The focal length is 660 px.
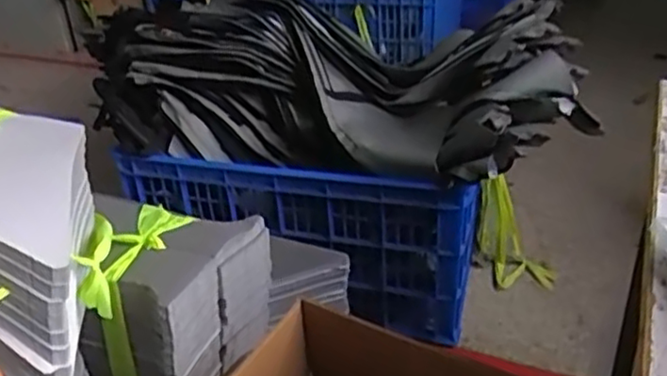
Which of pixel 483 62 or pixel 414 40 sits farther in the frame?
pixel 414 40

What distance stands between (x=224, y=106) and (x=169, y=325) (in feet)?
2.53

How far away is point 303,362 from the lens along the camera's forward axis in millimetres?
949

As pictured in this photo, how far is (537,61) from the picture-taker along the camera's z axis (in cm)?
128.7

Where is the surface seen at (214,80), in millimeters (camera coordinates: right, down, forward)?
(-278, -251, 1531)

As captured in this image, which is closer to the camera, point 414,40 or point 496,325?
point 496,325

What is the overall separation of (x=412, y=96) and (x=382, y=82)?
0.398 feet

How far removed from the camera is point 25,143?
2.990ft

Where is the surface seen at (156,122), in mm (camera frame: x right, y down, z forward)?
(-405, -151, 1500)

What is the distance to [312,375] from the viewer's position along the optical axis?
970mm

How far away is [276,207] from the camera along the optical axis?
1.43 meters

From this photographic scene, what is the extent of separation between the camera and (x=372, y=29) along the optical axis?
241.9 centimetres

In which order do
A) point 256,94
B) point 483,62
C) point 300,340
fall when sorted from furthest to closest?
point 256,94 → point 483,62 → point 300,340

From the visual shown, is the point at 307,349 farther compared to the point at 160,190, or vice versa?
the point at 160,190

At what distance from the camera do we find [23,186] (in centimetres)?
89.7

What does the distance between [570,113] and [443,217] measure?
0.42 meters

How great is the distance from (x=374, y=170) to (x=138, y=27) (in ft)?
2.17

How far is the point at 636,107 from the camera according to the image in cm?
240.9

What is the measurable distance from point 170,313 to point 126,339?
12.8 centimetres

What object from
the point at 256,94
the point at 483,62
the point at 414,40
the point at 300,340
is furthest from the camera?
the point at 414,40

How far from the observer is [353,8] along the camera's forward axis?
239.5 centimetres

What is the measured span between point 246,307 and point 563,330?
80.3 cm

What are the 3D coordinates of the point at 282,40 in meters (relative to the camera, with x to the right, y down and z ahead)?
(-0.121, -0.345, 1.542)
